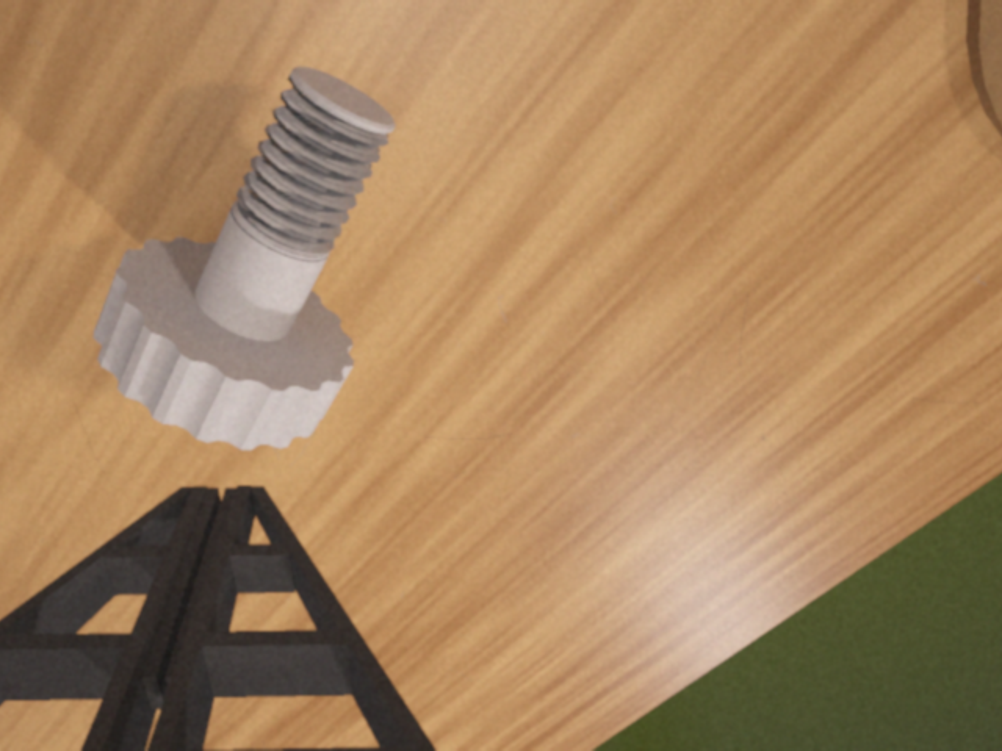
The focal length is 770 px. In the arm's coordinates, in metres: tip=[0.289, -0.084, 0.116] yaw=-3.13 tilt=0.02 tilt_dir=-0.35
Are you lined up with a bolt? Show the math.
Bolt: at (251, 283)
Going straight down, the gripper lands at: (286, 323)
Gap right in the image ~ -0.005 m
Gap up in the image ~ 0.010 m
Image right, in the arm's axes = (cos(yaw), sin(yaw)) = (cos(-3.13), sin(-3.13)) = (-1.000, -0.012)
Image up, in the arm's axes = (-sin(yaw), cos(yaw)) = (0.012, -1.000)
Move = gap right * image right + gap up * image up = -0.005 * (-1.000, -0.012) + 0.010 * (0.012, -1.000) = (0.005, -0.010) m
New position = tip + move = (0.289, -0.084) + (0.005, -0.010) = (0.294, -0.094) m
Distance to move = sqrt(0.005**2 + (-0.010)**2) = 0.011 m
Lined up (within 0.02 m)? 0.011 < 0.02, so yes
